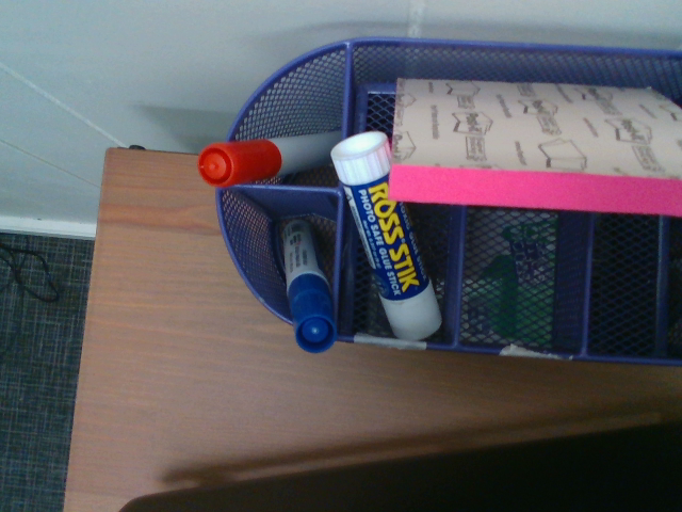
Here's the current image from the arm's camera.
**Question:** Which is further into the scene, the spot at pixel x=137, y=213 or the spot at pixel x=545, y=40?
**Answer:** The spot at pixel x=137, y=213, I'd say.

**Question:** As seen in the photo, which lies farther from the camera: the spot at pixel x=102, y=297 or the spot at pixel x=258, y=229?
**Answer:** The spot at pixel x=102, y=297 lies farther out.

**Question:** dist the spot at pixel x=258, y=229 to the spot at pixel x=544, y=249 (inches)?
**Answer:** Straight line: 5.1 inches.

